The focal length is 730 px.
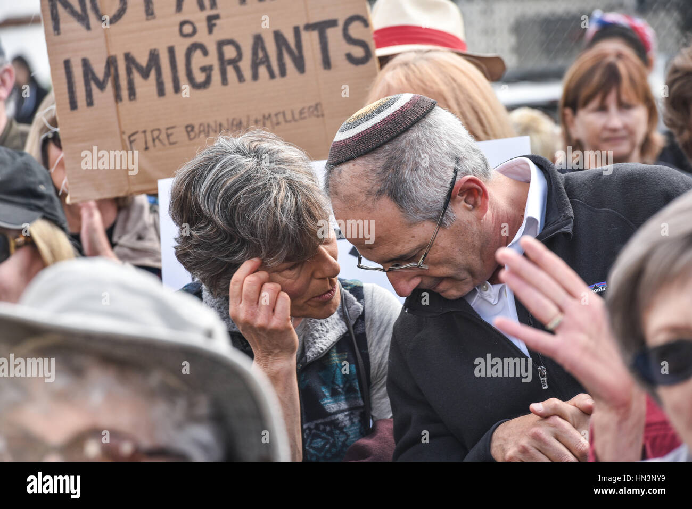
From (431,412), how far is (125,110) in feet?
5.72

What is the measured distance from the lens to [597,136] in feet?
12.2

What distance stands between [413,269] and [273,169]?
57 cm

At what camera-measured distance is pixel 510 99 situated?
870 cm

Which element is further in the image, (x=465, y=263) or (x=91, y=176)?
(x=91, y=176)

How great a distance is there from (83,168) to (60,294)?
7.31 feet

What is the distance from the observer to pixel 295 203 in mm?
2299

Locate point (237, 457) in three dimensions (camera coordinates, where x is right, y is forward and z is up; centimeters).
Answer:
(-14, 94, -26)

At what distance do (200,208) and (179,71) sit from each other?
2.83ft

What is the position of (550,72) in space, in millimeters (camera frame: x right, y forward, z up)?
(2691, 9680, 2400)

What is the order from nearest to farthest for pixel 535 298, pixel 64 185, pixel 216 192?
pixel 535 298 < pixel 216 192 < pixel 64 185

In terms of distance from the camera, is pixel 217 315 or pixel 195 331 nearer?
pixel 195 331

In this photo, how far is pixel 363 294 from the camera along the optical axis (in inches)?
102

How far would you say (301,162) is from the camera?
2.43 m

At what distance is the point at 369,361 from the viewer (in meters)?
2.46

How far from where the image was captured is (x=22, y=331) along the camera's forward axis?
2.90 feet

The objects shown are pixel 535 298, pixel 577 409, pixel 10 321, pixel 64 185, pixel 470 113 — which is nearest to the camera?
pixel 10 321

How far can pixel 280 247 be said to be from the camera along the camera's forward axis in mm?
2305

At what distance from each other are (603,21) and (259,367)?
337cm

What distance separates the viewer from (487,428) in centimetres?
207

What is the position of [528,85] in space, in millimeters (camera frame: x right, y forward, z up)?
(2331, 9359, 2151)

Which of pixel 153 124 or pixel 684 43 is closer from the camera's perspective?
pixel 153 124

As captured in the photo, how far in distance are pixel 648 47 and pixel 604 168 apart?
108 inches
